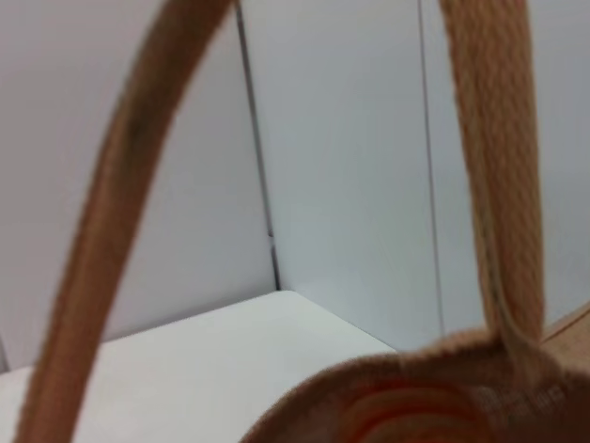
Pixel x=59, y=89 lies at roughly 713 mm from the camera.
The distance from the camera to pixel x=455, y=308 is 521 mm.
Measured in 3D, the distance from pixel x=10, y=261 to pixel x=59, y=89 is 221 mm.
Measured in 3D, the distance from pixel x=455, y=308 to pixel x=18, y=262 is 533 mm.
